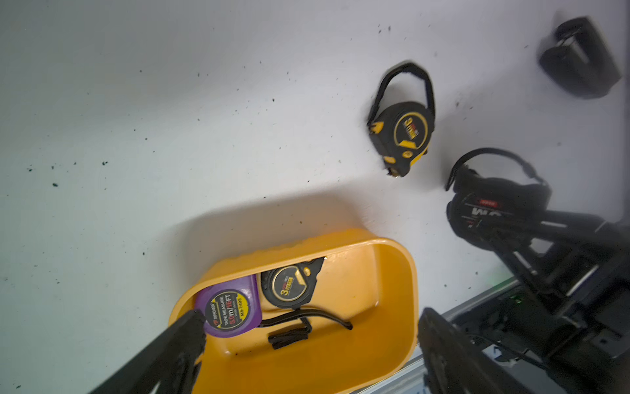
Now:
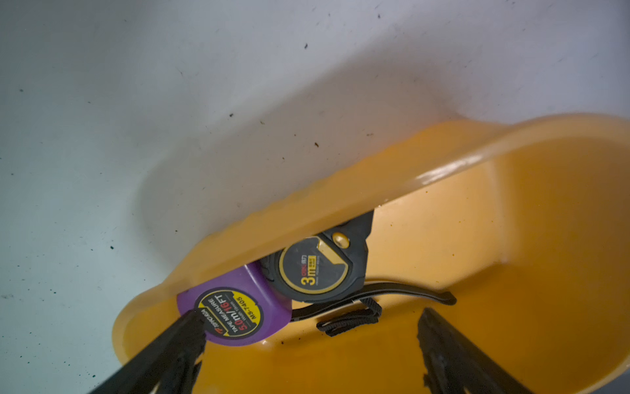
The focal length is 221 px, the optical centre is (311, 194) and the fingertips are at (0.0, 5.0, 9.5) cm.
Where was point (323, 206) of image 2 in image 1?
[306, 252]
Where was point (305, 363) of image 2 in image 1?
[251, 370]
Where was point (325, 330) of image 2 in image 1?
[272, 343]
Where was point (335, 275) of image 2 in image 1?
[298, 291]
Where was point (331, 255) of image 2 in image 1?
[300, 278]
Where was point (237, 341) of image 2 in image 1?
[223, 333]
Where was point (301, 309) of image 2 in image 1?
[266, 320]
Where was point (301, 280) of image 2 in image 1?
[281, 291]
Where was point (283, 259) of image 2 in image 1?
[276, 277]
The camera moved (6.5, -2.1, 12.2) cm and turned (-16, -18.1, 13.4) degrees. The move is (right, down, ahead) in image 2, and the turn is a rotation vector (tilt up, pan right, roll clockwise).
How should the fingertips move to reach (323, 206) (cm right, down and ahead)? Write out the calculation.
Match in image 1: (306, 252)
Lens distortion: small
Corrected for the turn = (306, 252) rotated by (16, 18.1, -13.4) degrees = (383, 182)
Disparity in x = 383 - 323 = 60 px
Pixels from centre = 383 - 311 = 72 px
Depth = (focal length × move right - pixels from centre × move ahead) / disparity = (221 × 6.5 - 72 × 12.2) / 60 = (1436.5 - 878.4) / 60 = 558.1 / 60 = 9.3 cm
Right of the camera = (x - centre x) × depth / focal length = (323 - 311) × 9.3 / 221 = 0.5 cm
Down from the camera = (y - centre y) × depth / focal length = (206 - 194) × 9.3 / 221 = 0.5 cm
From the fingertips = (right, down, depth) - fingertips = (0.5, 0.5, 9.3) - (0.0, 5.0, 9.5) = (0.5, -4.5, -0.2) cm
Would closing now pinch that exact spot? no
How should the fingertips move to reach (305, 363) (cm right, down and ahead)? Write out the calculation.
Match in image 1: (251, 370)
Lens distortion: small
Corrected for the turn = (251, 370) rotated by (16, 18.1, -13.4) degrees = (355, 285)
Disparity in y = 285 - 363 = -78 px
Pixels from centre = 285 - 194 = 91 px
Depth = (focal length × move down - pixels from centre × move ahead) / disparity = (221 × (-2.1) - 91 × 12.2) / (-78) = (-464.1 - 1110.2) / (-78) = -1574.3 / (-78) = 20.2 cm
Right of the camera ≈ -0.6 cm
Down from the camera ≈ 14.5 cm
From the fingertips = (right, down, depth) - fingertips = (-0.6, 14.5, 20.2) - (0.0, 5.0, 9.5) = (-0.6, 9.5, 10.7) cm
Would closing now pinch that exact spot? no
